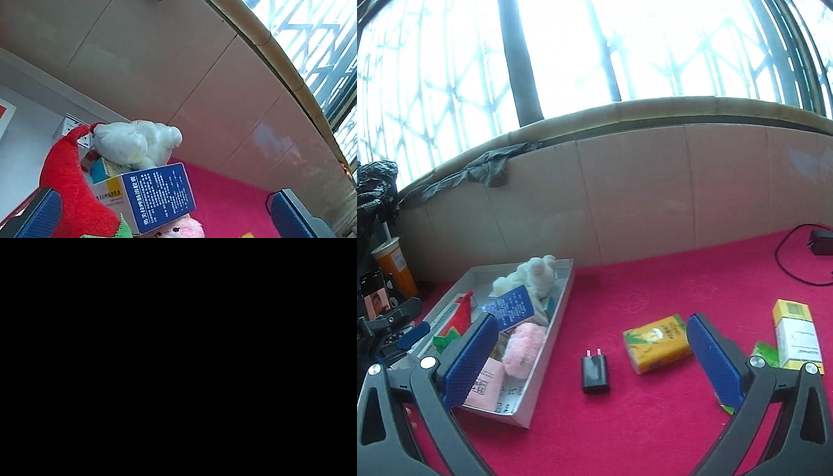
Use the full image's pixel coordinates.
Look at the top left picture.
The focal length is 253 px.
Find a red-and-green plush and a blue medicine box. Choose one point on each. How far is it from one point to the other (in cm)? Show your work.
Red-and-green plush: at (84, 224), depth ≈ 12.6 cm
Blue medicine box: at (157, 197), depth ≈ 20.6 cm
Gap in the image plane ≈ 3.9 cm
Depth gap = 20.6 - 12.6 = 8.0 cm
Distance = sqrt(gap in the image plane^2 + depth gap^2) = sqrt(3.9^2 + 8.0^2) = 8.9 cm
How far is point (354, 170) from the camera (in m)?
1.414
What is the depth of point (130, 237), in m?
0.136
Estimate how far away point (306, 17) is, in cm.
71.1
